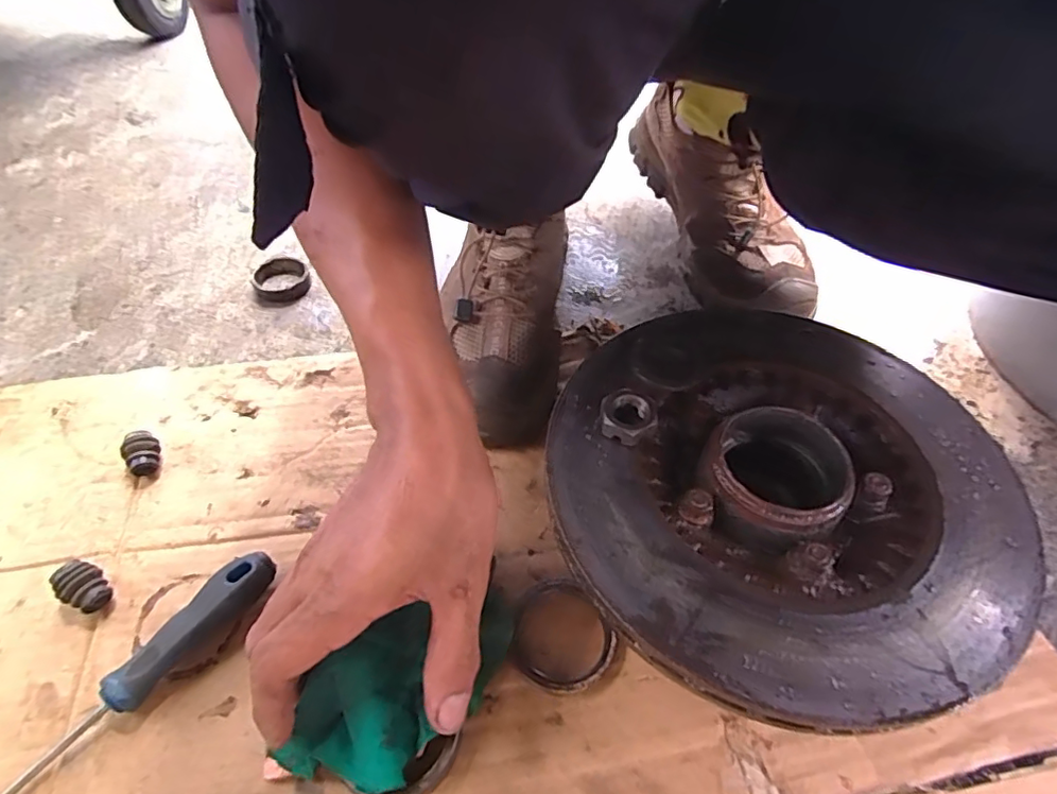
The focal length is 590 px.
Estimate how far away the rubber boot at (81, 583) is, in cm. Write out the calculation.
Opposite edges: (67, 561), (96, 612)
Physical size ≈ 3.4 cm
Size in pixels = √((96 - 67)² + (612 - 561)²) = 59 px
Distance = focal length × physical size / size in pixels = 590 × 3.4 / 59 = 34.0 cm
